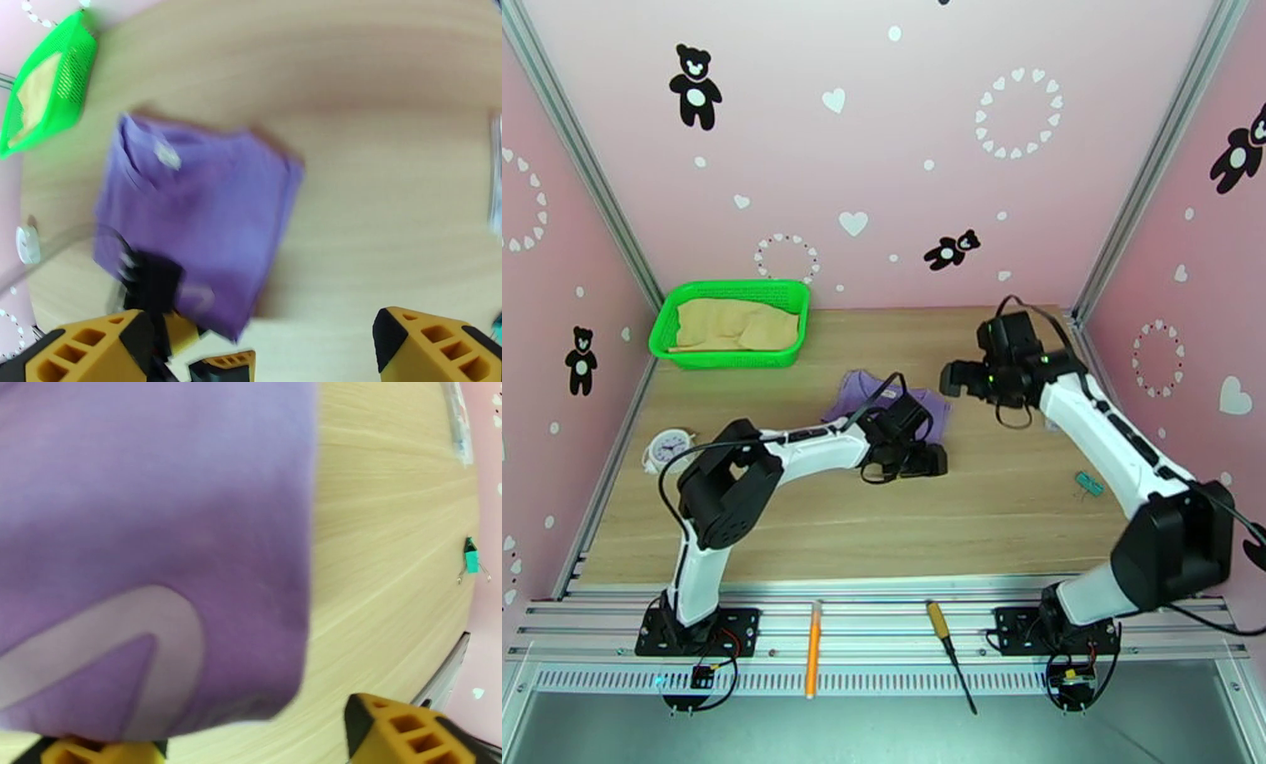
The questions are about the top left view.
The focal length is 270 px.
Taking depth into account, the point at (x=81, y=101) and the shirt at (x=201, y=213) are 0.335 m apart.
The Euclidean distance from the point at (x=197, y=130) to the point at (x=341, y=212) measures 0.184 m.
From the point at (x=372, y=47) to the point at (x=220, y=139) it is 0.205 m.
